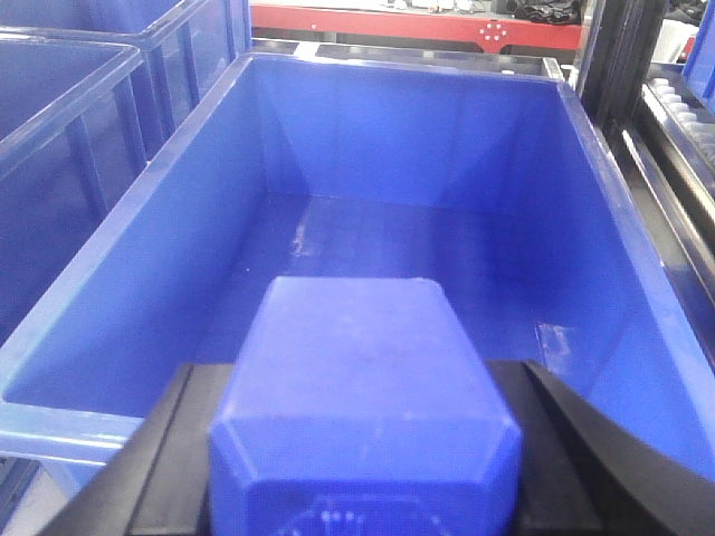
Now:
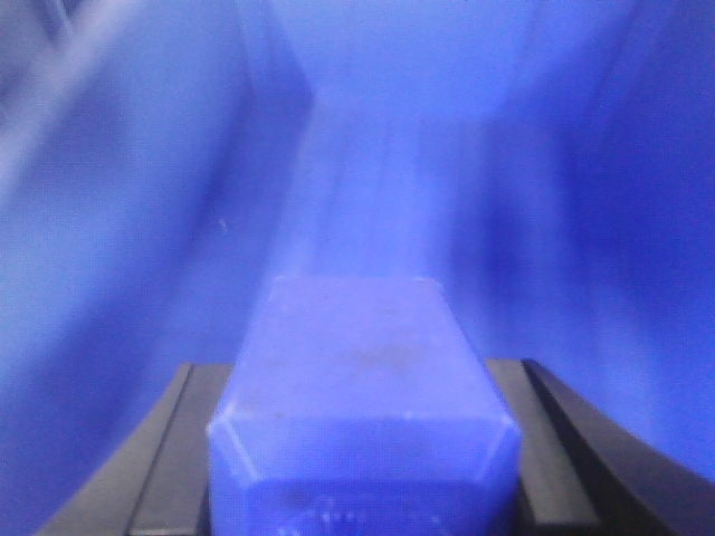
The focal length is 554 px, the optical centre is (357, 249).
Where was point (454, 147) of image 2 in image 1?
[409, 224]
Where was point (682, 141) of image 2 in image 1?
[548, 202]
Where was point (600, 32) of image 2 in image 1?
[498, 145]
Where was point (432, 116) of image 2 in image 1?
[394, 205]
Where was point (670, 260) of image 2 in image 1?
[548, 276]
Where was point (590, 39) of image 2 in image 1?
[493, 150]
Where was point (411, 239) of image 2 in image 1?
[379, 278]
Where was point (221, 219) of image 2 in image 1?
[245, 266]
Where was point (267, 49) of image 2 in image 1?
[279, 161]
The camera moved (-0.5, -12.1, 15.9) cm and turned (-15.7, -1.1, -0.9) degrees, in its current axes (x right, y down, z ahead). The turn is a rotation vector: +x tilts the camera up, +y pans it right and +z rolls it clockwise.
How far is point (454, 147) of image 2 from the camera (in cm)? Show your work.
Match in image 1: (409, 224)
Lens distortion: small
Without the rotation = (409, 224) rotated by (15.7, 1.1, 0.9) degrees = (424, 67)
Disparity in y = 67 - 147 = -80 px
Pixels from centre = 67 - 249 = -182 px
Depth = (focal length * move down - pixels from centre * move ahead) / disparity = (554 * (-12.1) - (-182) * 15.9) / (-80) = (-6703.4 - (-2893.8)) / (-80) = -3809.6 / (-80) = 47.6 cm
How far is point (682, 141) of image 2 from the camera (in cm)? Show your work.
Match in image 1: (548, 202)
Lens distortion: small
Without the rotation = (548, 202) rotated by (15.7, 1.1, 0.9) degrees = (575, 44)
Disparity in x = 575 - 682 = -107 px
Pixels from centre = 575 - 357 = 218 px
Depth = (focal length * move right - pixels from centre * move ahead) / disparity = (554 * (-0.5) - 218 * 15.9) / (-107) = (-277 - 3466.2) / (-107) = -3743.2 / (-107) = 35.0 cm
